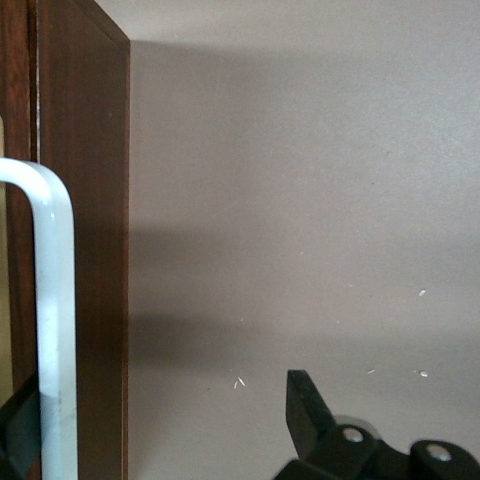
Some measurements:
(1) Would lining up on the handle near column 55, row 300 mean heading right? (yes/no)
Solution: no
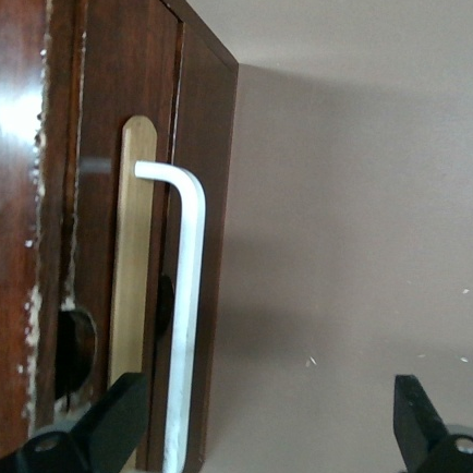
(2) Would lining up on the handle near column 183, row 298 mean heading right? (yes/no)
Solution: no
